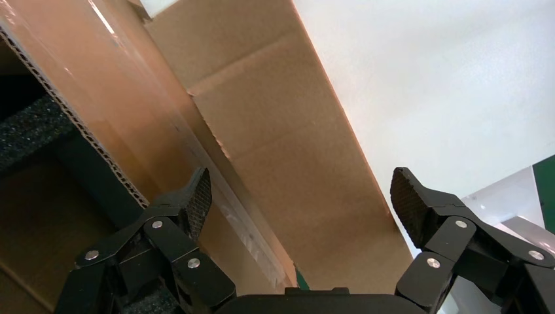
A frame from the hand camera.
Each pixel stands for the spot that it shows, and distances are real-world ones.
[INFO] the spot at [485, 271] ↔ the spot at [49, 107] distance: 0.262 metres
[INFO] deeper of the spot at [485, 271] and the spot at [49, 107]: the spot at [49, 107]
